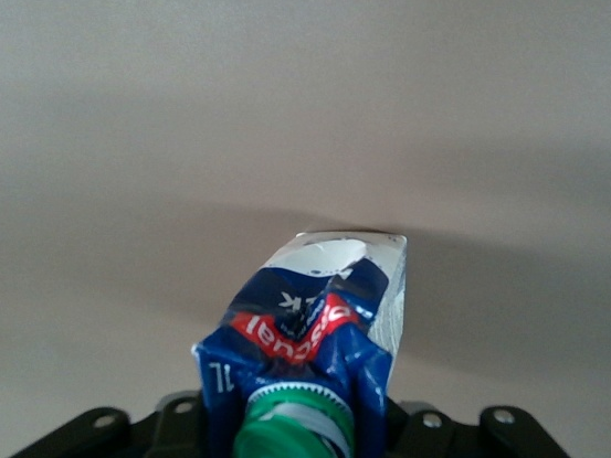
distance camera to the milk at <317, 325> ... 121 mm
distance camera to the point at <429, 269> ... 282 mm
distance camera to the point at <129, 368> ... 370 mm
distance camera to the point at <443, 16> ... 231 mm
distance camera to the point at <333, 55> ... 250 mm
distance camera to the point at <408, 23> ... 236 mm
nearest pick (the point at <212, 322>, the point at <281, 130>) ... the point at <281, 130>
